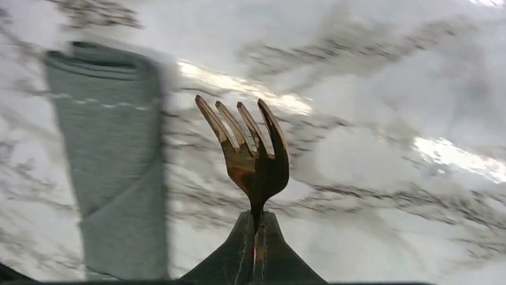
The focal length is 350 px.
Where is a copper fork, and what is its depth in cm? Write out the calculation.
Location: (258, 172)
Edge pixels: (225, 164), (284, 137)
Size in pixels = sqrt((284 - 225)**2 + (164 - 137)**2) = 65 px
Real size ~ 2.4 cm
Depth = focal length * real size / size in pixels = 350 * 2.4 / 65 = 12.9 cm
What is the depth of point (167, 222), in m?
0.317
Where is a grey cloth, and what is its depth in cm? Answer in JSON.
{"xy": [105, 88], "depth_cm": 23.2}
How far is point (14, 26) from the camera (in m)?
0.271
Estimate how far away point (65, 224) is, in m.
0.379
